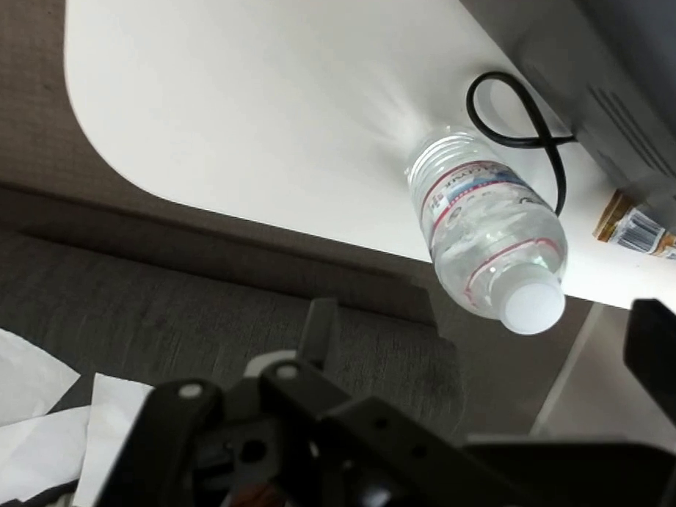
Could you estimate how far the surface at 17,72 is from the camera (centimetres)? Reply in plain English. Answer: The range from the camera to the surface at 17,72 is 111.0 centimetres.
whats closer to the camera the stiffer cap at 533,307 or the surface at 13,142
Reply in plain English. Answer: In this photo, of the stiffer cap at 533,307 and the surface at 13,142, the one closer to the camera is the stiffer cap at 533,307.
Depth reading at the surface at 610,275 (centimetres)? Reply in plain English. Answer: Looking through the camera, the surface at 610,275 is about 42.0 centimetres away.
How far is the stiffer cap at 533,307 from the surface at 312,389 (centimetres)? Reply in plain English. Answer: The real-world distance between the stiffer cap at 533,307 and the surface at 312,389 is approximately 13.3 centimetres.
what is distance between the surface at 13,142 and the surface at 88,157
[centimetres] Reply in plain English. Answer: The actual distance between the surface at 13,142 and the surface at 88,157 is close to 14.5 centimetres.
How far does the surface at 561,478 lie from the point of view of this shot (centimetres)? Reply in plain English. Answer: Along the camera's viewing axis, the surface at 561,478 is 8.4 centimetres out.
